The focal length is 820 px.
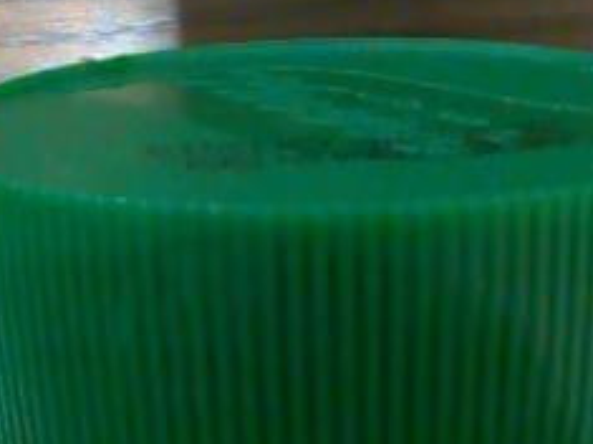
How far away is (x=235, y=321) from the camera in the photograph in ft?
0.175

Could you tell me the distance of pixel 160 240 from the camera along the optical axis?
5.3 centimetres

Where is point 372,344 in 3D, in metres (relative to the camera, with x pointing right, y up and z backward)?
(0.005, -0.008, -0.053)

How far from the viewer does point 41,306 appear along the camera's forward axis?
0.058m

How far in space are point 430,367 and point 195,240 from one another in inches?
0.70

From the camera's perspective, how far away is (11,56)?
0.111 meters

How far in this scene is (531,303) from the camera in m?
0.055

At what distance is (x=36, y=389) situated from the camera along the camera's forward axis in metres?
0.060

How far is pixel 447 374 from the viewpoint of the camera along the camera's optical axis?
2.14 inches

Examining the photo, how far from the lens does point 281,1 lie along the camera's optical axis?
10.3 centimetres

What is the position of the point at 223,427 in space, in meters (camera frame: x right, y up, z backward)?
(-0.005, -0.014, -0.055)

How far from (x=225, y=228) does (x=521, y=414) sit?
0.98 inches

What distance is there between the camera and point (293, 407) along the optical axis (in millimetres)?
54

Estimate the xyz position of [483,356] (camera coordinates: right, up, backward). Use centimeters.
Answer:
(1.3, -0.9, -5.5)

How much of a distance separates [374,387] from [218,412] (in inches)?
0.42
